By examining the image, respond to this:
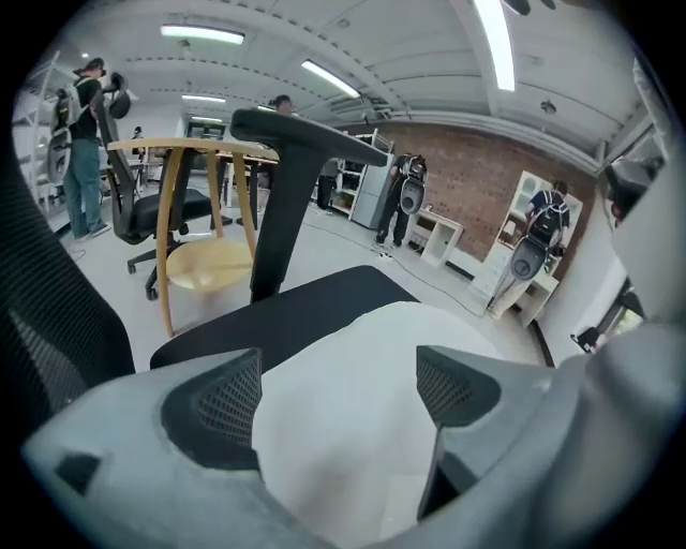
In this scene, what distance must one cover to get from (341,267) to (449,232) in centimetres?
196.2

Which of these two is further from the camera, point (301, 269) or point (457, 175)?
point (457, 175)

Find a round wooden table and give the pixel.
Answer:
(197,143)

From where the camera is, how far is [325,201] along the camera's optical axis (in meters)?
3.16

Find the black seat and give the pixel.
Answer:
[288, 317]

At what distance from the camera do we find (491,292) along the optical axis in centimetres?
162.6

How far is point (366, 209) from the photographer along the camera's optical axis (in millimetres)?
3109

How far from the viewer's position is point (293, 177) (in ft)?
0.57

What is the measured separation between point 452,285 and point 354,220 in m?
2.37

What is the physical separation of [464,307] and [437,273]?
2.280ft

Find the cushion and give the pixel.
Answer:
[354,430]

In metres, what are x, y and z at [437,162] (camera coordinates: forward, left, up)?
(2.461, -1.780, 2.017)

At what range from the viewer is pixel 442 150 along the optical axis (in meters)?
2.35

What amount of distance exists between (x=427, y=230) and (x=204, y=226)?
3.34 m

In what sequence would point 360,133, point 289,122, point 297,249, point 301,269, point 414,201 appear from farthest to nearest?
point 360,133 > point 414,201 > point 297,249 > point 301,269 > point 289,122

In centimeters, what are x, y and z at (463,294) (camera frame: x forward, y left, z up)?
(172.5, -149.4, -31.8)

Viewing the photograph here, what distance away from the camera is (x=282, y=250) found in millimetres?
221

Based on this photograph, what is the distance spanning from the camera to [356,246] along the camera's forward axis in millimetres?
2078

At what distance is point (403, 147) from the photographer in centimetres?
288.1

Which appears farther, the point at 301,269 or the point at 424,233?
the point at 424,233
